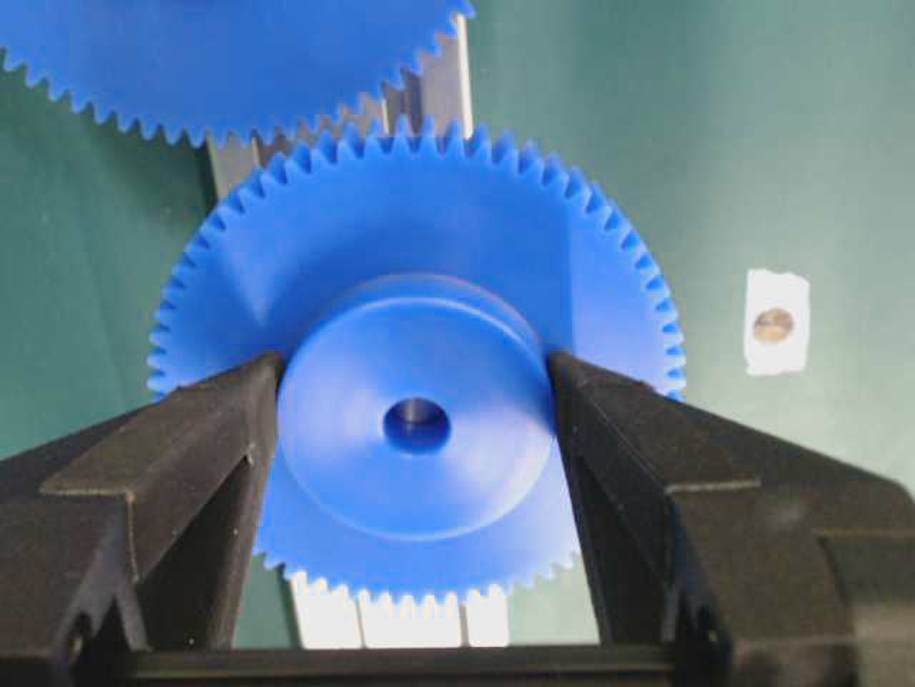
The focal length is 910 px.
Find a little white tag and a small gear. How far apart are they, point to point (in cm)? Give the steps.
Little white tag: at (779, 322), depth ≈ 26.0 cm
Small gear: at (431, 274), depth ≈ 16.5 cm
Difference across the image ≈ 9.9 cm
Depth difference = 26.0 - 16.5 = 9.5 cm
Straight-line distance = √(difference across the image² + depth difference²) = √(9.9² + 9.5²) = 13.7 cm
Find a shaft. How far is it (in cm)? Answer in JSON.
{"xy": [413, 411], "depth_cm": 17.2}
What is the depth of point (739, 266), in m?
0.253
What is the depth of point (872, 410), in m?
0.273
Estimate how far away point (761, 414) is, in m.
0.274
